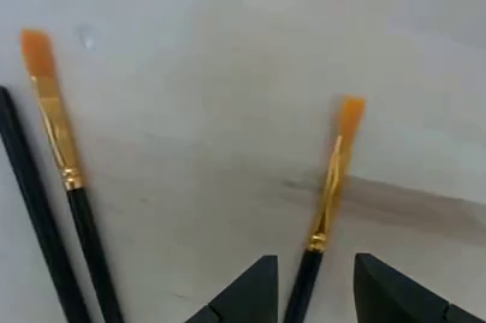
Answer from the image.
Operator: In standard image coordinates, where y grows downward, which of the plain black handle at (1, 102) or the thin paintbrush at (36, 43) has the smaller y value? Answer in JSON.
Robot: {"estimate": "the thin paintbrush"}
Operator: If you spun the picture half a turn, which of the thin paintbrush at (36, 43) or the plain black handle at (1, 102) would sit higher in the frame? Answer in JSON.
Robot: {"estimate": "the plain black handle"}
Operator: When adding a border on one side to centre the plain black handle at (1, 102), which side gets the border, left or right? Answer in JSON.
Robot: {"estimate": "left"}
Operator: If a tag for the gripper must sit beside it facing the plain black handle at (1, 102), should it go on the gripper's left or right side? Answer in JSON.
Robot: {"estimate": "left"}
